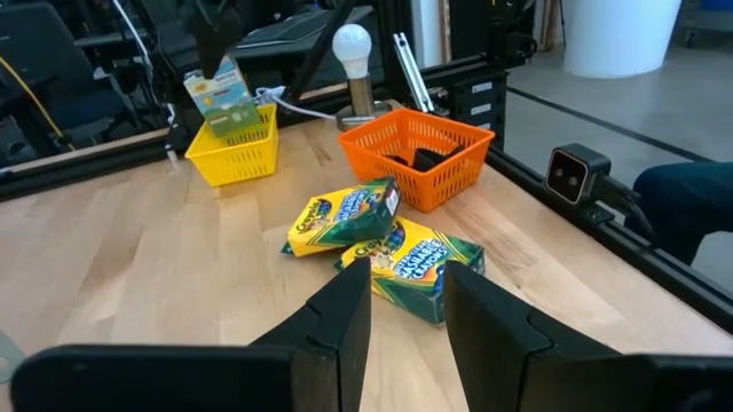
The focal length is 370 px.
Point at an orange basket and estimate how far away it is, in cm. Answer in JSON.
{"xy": [408, 131], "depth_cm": 49.7}
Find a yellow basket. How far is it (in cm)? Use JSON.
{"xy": [233, 160], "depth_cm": 49.2}
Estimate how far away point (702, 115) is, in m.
2.005
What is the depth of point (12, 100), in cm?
201.0
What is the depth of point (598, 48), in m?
2.614
